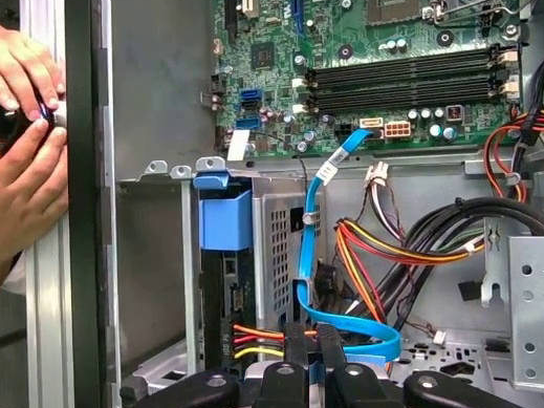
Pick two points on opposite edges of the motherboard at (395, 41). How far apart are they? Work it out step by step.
Actual span: about 24.8 cm
Opposite edges: (214, 41), (518, 41)
Apparent span = 518 - 214 = 304 px
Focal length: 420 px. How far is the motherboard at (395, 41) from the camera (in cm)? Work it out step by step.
Distance = focal length * actual span / apparent span = 420 * 24.8 / 304 = 34.3 cm
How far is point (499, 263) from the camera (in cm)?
26.2
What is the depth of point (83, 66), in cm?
23.0
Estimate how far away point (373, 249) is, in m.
0.270
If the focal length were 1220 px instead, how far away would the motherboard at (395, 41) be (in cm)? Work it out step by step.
Distance = focal length * actual span / apparent span = 1220 * 24.8 / 304 = 99.5 cm
